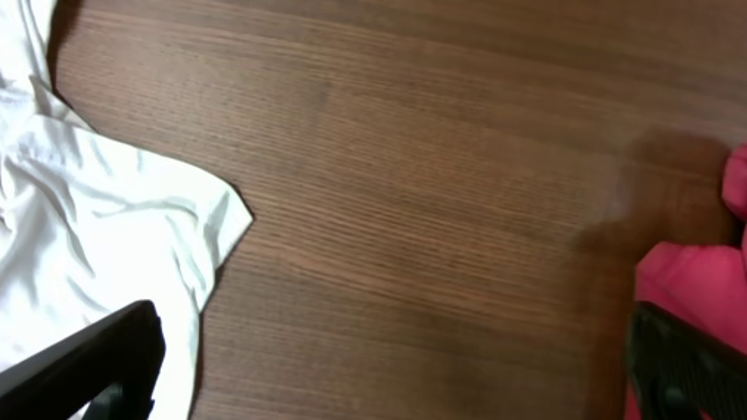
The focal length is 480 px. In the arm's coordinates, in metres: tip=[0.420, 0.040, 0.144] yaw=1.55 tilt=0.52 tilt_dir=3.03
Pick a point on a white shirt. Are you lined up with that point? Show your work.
White shirt: at (27, 184)
Where the gripper would land: (378, 237)
Offset right in the picture ≈ -0.165 m
Offset up in the picture ≈ 0.025 m
Picture right, in the arm's axes = (cos(yaw), sin(yaw)) = (cos(1.55), sin(1.55)) = (0.021, 1.000)
Picture up, in the arm's axes = (-sin(yaw), cos(yaw)) = (-1.000, 0.021)
Move = offset right × picture right + offset up × picture up = -0.165 × (0.021, 1.000) + 0.025 × (-1.000, 0.021) = (-0.028, -0.164) m
Target = tip + move = (0.420, 0.040) + (-0.028, -0.164) = (0.392, -0.124) m
Length of the move = √((-0.028)² + (-0.164)²) = 0.166 m
Lined up (within 0.02 m)? 0.166 ≥ 0.02, so no
